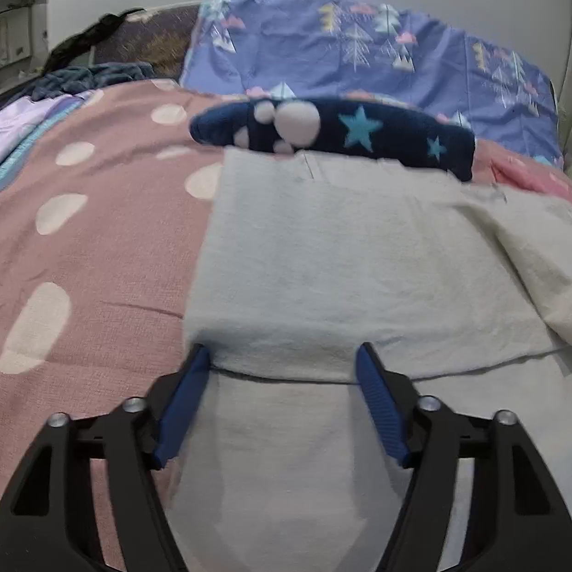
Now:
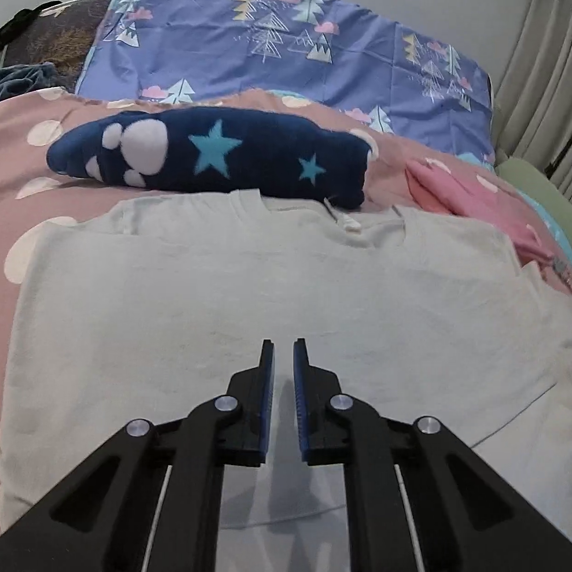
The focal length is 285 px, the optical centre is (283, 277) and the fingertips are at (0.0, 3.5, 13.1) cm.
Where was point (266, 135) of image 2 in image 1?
[400, 120]
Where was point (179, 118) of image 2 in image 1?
[325, 102]
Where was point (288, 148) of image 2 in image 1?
[418, 130]
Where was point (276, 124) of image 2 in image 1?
[404, 112]
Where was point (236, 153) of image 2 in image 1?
[378, 132]
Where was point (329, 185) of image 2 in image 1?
[449, 161]
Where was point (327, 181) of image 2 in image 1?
[447, 158]
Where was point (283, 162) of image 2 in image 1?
[415, 141]
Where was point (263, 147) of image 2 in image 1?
[399, 128]
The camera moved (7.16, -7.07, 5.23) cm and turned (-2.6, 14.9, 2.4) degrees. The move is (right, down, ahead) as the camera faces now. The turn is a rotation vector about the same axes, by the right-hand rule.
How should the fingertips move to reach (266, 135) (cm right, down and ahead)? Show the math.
Match in image 1: (400, 120)
Lens distortion: too large to triangulate
Estimated depth: about 24.4 cm
Right of the camera: about -1.6 cm
Down from the camera: about -13.4 cm
Offset = (right, down, depth) - fingertips = (-1.6, -13.4, 24.4) - (0.0, 3.5, 13.1) = (-1.6, -16.9, 11.3) cm
Between the fingers? no
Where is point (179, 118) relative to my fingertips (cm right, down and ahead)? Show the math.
Match in image 1: (325, 102)
Lens distortion: too large to triangulate
Estimated depth: about 24.5 cm
Right of the camera: about -10.6 cm
Down from the camera: about -16.4 cm
Offset = (right, down, depth) - fingertips = (-10.6, -16.4, 24.5) - (0.0, 3.5, 13.1) = (-10.6, -19.9, 11.4) cm
Between the fingers? no
